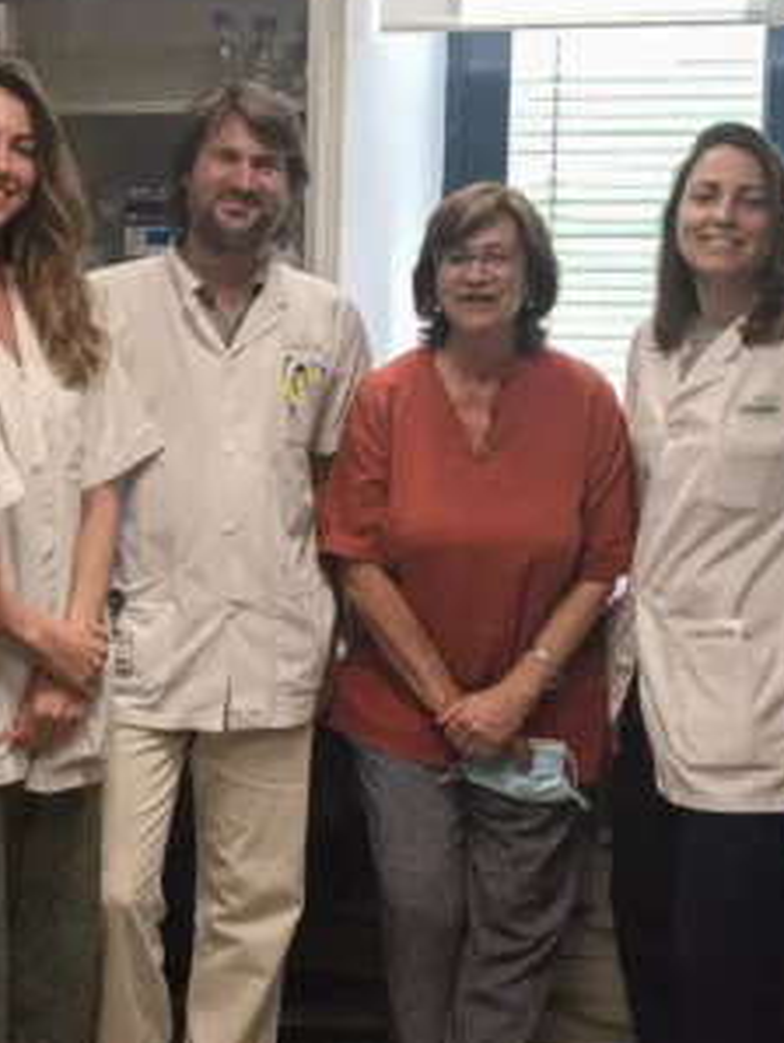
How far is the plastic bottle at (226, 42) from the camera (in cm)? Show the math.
Edge pixels: (222, 9), (233, 80)
Real size: about 14.2 cm
Size in the image = sqrt((233 - 222)^2 + (80 - 9)^2) = 72 px
Focal length: about 1610 px
Distance = focal length * real size / size in the image = 1610 * 14.2 / 72 = 317.5 cm
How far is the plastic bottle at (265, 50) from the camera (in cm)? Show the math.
Edge pixels: (264, 15), (264, 82)
Real size: about 13.2 cm
Size in the image = 82 - 15 = 67 px
Distance = focal length * real size / size in the image = 1610 * 13.2 / 67 = 317.2 cm
